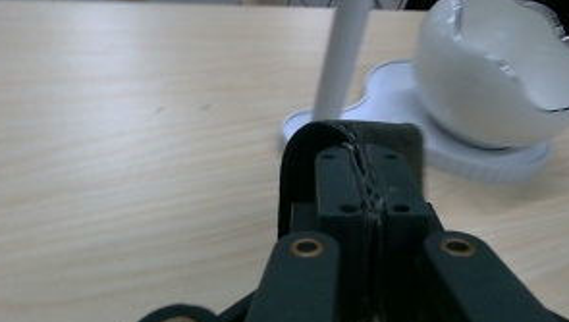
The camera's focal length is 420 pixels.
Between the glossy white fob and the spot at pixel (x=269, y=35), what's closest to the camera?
I can't tell, because I don't see any glossy white fob.
Let me know whether the bowl is farther from the camera than 11 cm. (yes/no)
yes
